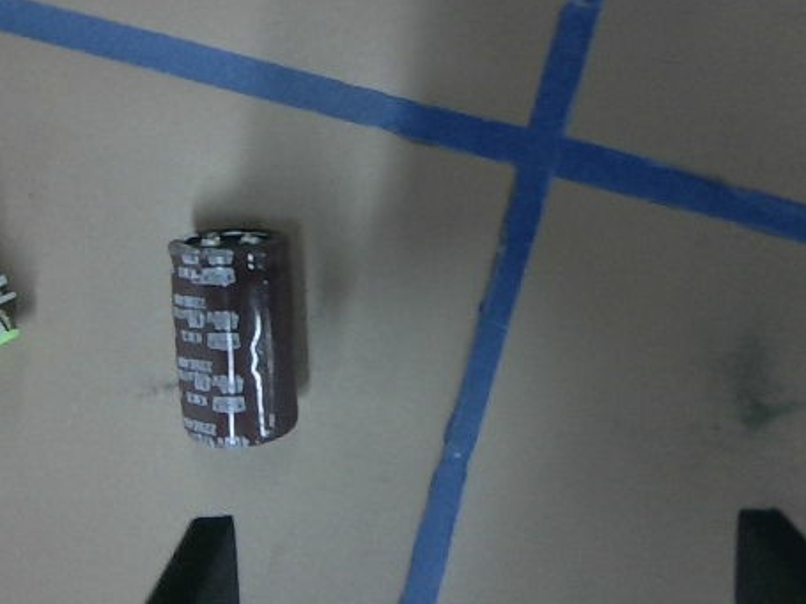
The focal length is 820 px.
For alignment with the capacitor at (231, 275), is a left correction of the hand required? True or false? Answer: true
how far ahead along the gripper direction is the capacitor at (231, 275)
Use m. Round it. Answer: 0.05 metres
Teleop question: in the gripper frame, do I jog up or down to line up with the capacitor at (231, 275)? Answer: up
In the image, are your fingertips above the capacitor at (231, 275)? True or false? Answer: false
